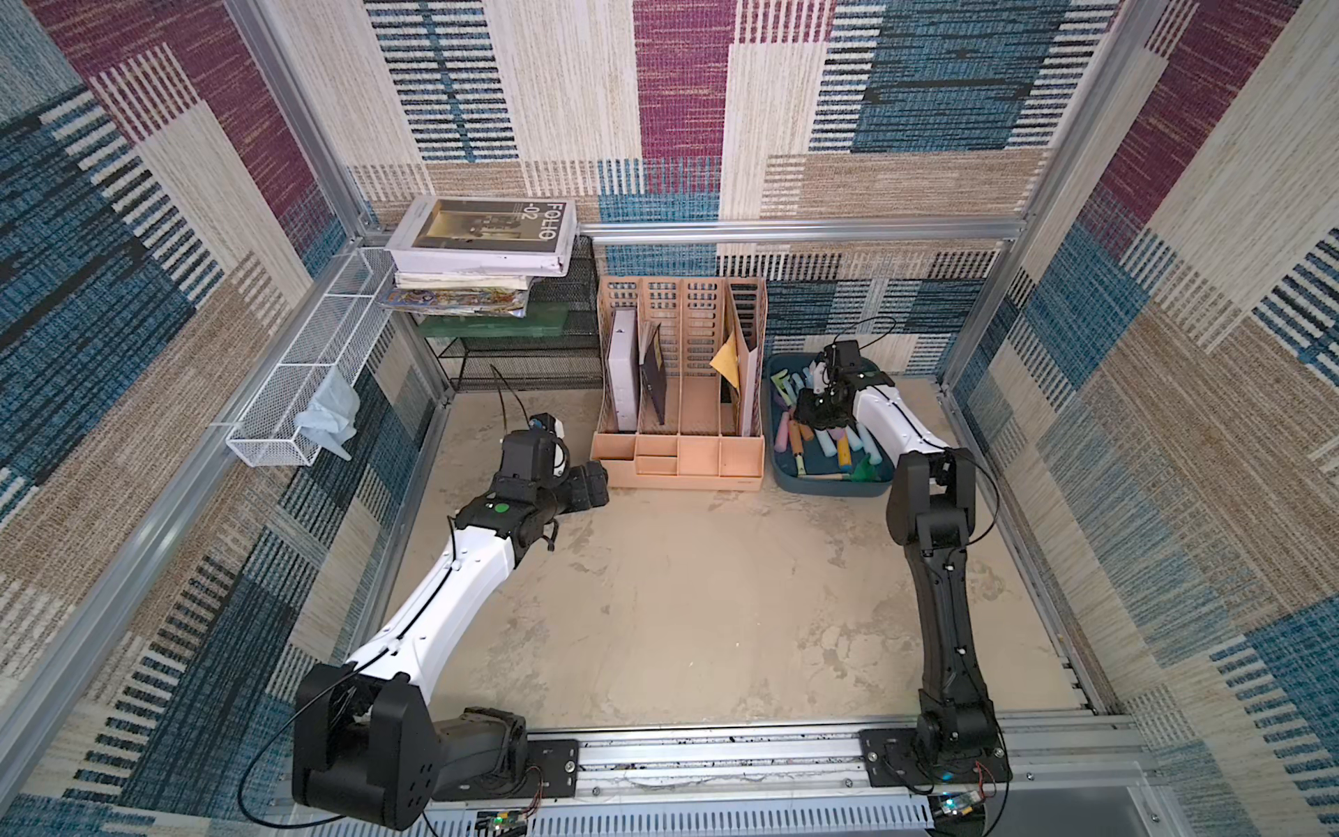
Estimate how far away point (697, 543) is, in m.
0.972
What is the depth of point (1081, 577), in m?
0.882
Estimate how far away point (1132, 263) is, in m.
0.764
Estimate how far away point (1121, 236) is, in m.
0.781
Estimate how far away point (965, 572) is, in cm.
68.6
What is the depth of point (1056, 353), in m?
0.927
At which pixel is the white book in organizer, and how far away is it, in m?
(624, 358), 0.984 m
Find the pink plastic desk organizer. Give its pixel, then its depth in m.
(683, 366), 1.221 m
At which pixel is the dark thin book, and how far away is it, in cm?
(655, 367), 114.1 cm
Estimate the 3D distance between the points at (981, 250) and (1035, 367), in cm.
24.9
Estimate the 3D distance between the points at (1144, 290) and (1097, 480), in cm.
29.4
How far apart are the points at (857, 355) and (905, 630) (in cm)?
47.6
